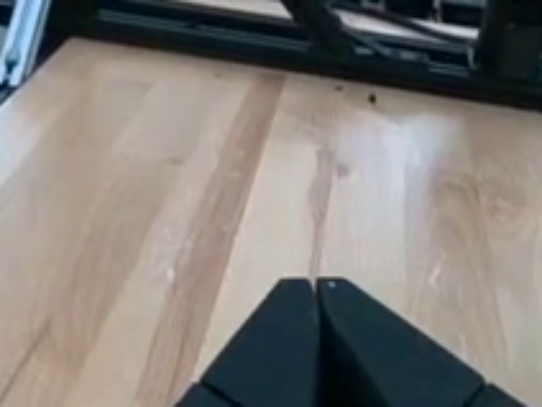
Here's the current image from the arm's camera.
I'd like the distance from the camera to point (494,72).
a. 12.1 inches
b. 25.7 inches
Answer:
b. 25.7 inches
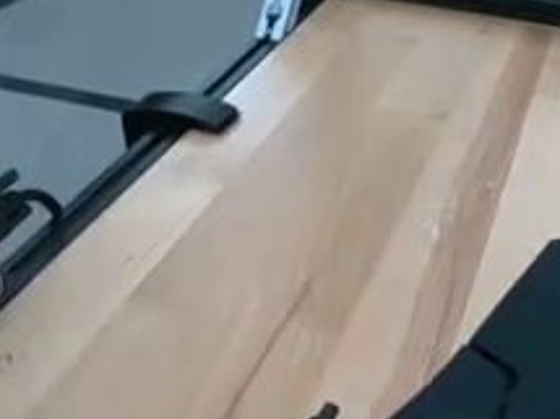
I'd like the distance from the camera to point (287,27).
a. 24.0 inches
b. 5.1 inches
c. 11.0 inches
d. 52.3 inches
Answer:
a. 24.0 inches
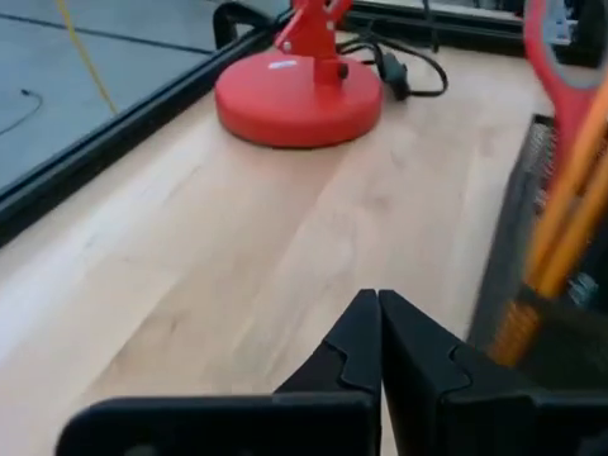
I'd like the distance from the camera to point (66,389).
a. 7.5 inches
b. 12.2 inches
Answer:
a. 7.5 inches
